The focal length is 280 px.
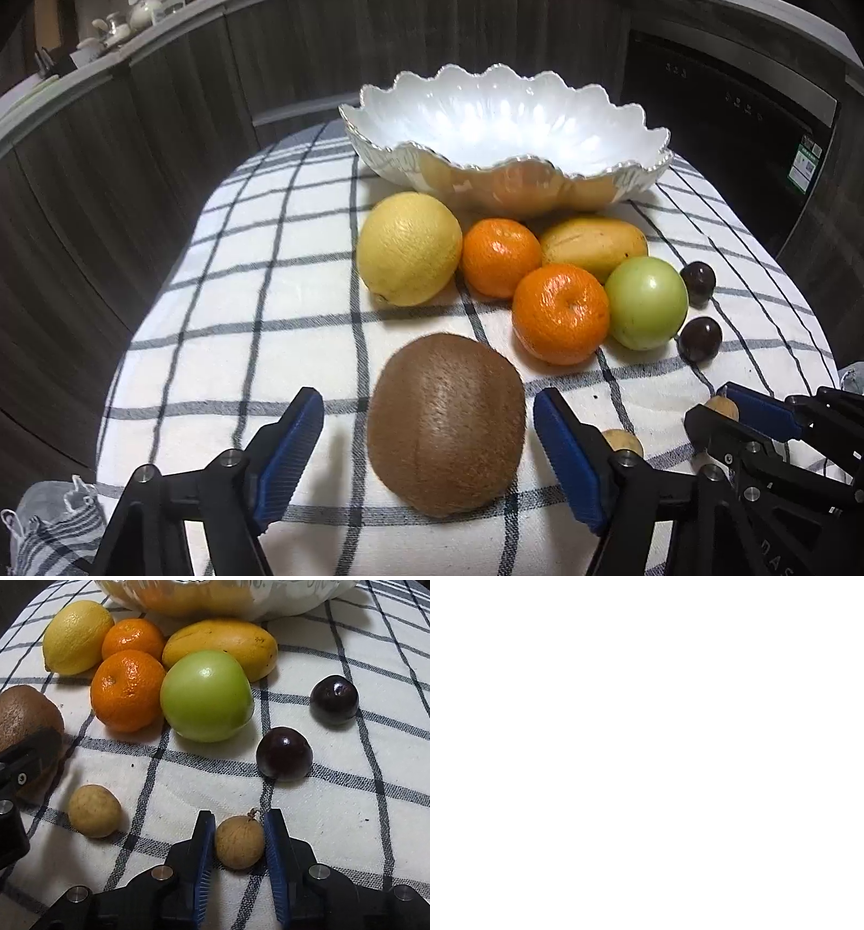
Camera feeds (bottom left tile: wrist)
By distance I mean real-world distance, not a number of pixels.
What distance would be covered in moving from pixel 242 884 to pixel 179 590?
17.1 cm

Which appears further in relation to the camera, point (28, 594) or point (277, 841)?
point (28, 594)

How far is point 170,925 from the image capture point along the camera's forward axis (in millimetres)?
64

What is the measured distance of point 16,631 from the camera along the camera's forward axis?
27.3 centimetres

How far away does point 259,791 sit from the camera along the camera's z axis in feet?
0.46

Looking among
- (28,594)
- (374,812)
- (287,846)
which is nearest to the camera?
(287,846)

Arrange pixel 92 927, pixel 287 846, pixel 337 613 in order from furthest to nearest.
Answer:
pixel 337 613, pixel 287 846, pixel 92 927

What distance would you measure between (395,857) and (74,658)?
23.4 centimetres

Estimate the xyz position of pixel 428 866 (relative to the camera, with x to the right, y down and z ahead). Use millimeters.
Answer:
(107, 59, 106)

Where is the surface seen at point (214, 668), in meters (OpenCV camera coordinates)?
(-0.001, -0.040, 0.129)

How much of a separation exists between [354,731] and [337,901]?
0.12 metres

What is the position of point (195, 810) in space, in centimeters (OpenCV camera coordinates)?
(-1.0, 2.7, 13.8)

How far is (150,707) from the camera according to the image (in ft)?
0.48

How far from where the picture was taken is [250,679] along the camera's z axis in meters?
0.17

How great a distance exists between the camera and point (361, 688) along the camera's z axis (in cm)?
17.3

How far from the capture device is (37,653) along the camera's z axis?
23.4 centimetres

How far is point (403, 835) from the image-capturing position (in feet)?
0.39

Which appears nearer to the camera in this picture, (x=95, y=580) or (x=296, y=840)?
(x=296, y=840)

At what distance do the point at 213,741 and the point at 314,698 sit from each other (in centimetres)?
6.4

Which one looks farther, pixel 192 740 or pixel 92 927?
pixel 192 740

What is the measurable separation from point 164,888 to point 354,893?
51mm

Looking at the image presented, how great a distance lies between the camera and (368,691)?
0.562 feet

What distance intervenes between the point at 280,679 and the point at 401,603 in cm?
21.5
